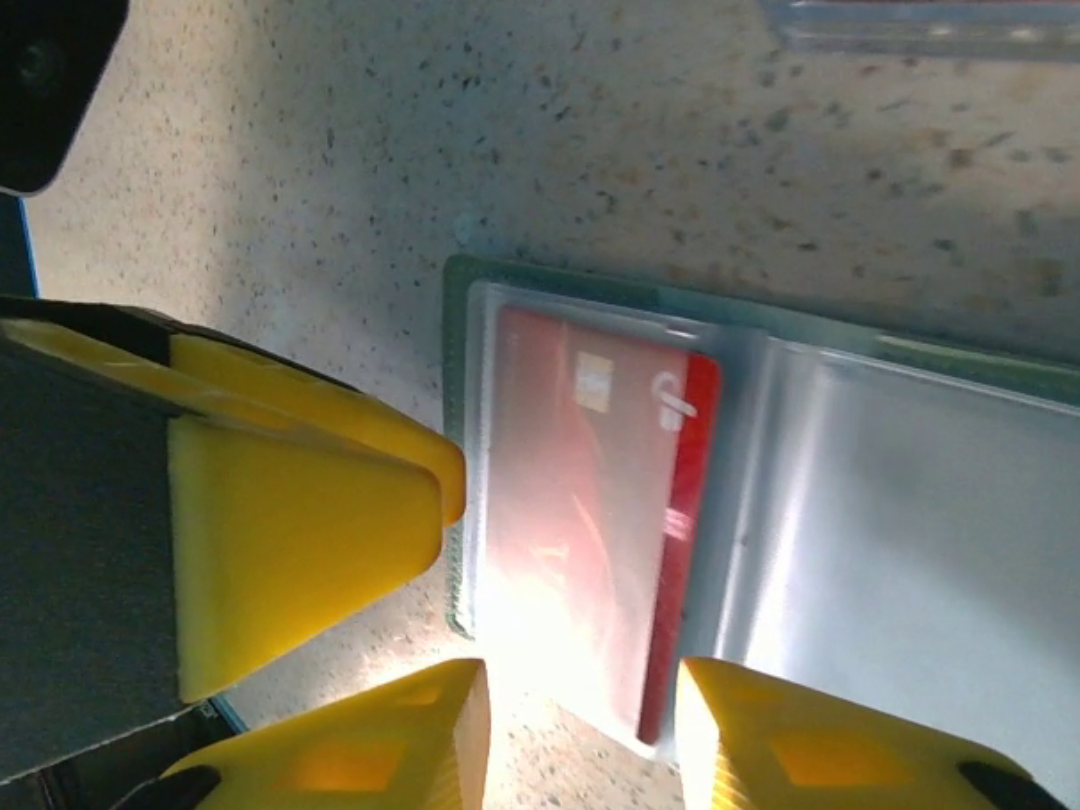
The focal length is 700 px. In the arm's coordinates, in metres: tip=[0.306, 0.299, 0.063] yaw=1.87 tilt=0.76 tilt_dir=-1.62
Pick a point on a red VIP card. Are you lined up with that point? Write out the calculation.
Red VIP card: at (602, 417)
Where the gripper would land if it went straight down: (740, 589)
Gap right in the image ~ -0.030 m
Gap up in the image ~ 0.027 m
Image right, in the arm's axes = (cos(yaw), sin(yaw)) = (cos(1.87), sin(1.87)) = (-0.295, 0.956)
Image up, in the arm's axes = (-sin(yaw), cos(yaw)) = (-0.956, -0.295)
Move = gap right * image right + gap up * image up = -0.030 * (-0.295, 0.956) + 0.027 * (-0.956, -0.295) = (-0.017, -0.037) m
New position = tip + move = (0.306, 0.299) + (-0.017, -0.037) = (0.289, 0.262) m
Distance to move = sqrt((-0.017)**2 + (-0.037)**2) = 0.041 m
Lined up (within 0.02 m)? 0.041 >= 0.02, so no
